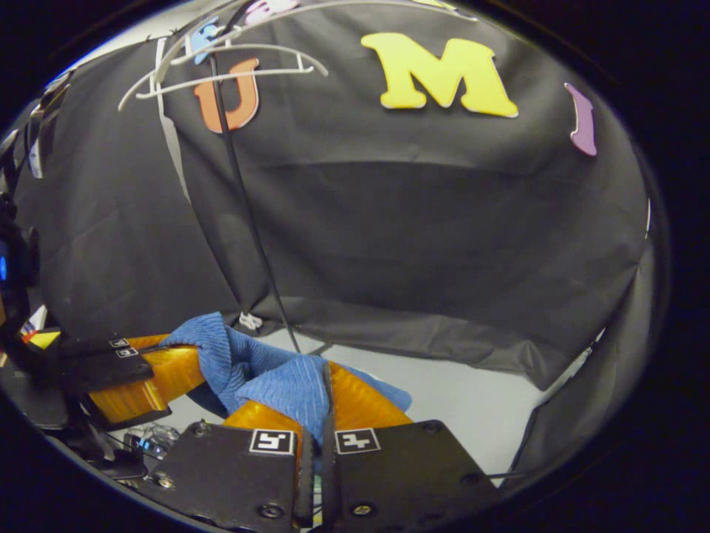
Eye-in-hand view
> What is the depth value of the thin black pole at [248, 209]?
The distance between the lens and the thin black pole at [248, 209] is 20.2 inches.
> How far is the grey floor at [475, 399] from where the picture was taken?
The distance between the lens and the grey floor at [475, 399] is 28.5 inches.
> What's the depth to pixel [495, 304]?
The picture puts pixel [495, 304] at a depth of 29.7 inches.
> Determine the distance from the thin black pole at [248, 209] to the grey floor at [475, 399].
Going straight from the thin black pole at [248, 209] to the grey floor at [475, 399] covers 43.2 inches.
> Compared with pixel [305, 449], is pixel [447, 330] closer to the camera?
nope
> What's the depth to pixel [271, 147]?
The distance from the camera to pixel [271, 147] is 23.7 inches.
